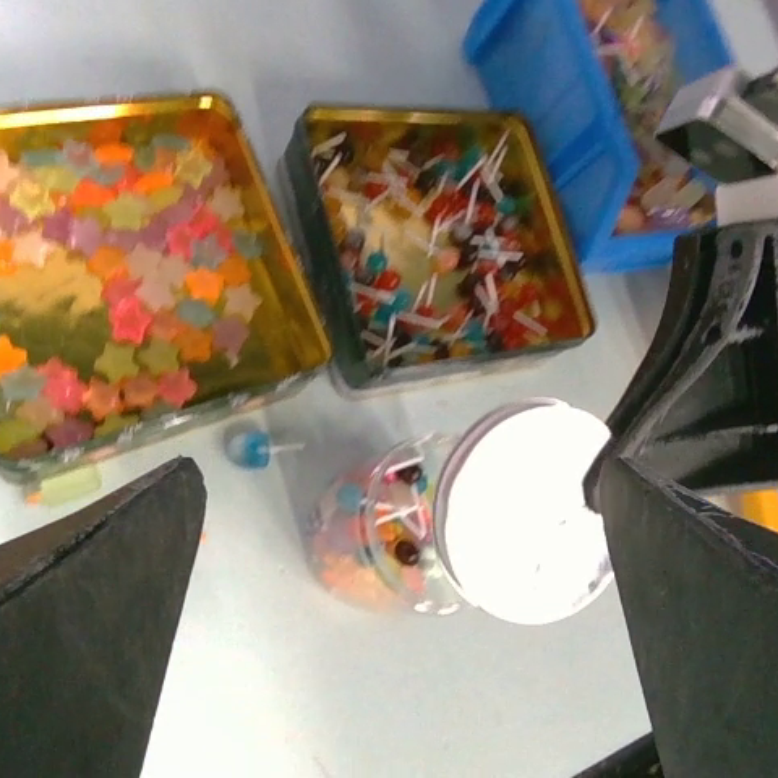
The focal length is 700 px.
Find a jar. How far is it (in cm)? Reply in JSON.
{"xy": [454, 525], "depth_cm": 25.4}
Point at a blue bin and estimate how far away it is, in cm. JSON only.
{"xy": [527, 44], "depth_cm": 48.8}
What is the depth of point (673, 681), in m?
0.11
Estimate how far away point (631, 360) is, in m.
0.54
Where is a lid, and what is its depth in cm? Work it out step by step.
Pixel: (522, 534)
Endpoints: (521, 402), (524, 623)
Apparent size = sqrt((524 - 521)^2 + (623 - 402)^2) = 221 px
Actual size ≈ 8.5 cm
Depth = focal length * actual size / apparent size = 700 * 8.5 / 221 = 26.9 cm
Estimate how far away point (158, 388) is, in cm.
37.3
